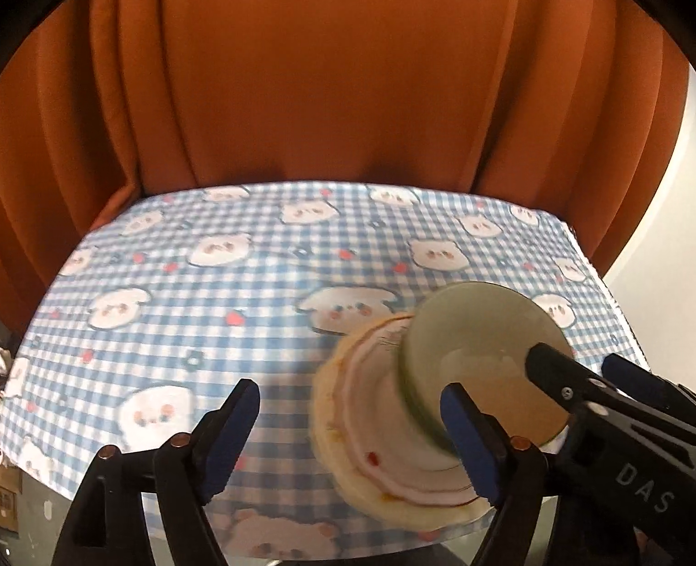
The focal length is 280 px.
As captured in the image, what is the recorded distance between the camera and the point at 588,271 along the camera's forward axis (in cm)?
47.8

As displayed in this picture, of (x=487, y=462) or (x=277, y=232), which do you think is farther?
(x=277, y=232)

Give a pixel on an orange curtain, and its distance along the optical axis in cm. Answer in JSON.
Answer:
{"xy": [322, 103], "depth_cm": 43.3}

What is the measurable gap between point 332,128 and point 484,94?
30.0 cm

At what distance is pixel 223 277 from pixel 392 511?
0.330 metres

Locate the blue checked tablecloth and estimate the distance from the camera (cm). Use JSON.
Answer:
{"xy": [207, 308], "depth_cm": 31.3}

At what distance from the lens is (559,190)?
57.4cm

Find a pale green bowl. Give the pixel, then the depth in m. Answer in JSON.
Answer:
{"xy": [478, 350], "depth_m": 0.178}

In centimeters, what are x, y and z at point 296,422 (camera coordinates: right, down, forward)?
(-4.7, 12.7, 23.3)

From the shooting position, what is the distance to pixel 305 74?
38.5 centimetres

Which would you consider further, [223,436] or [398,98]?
[398,98]

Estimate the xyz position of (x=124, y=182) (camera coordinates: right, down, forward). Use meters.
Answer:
(-0.474, -0.230, 0.434)

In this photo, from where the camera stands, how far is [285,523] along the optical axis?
0.165 metres

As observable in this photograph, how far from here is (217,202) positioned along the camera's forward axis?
48.7 centimetres

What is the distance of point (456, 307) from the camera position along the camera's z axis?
0.187m

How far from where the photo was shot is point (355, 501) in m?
0.158

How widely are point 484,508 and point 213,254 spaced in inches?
17.30

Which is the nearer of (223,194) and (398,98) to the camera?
(398,98)

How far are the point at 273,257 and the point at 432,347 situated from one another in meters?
0.274

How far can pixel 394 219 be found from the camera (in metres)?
0.486
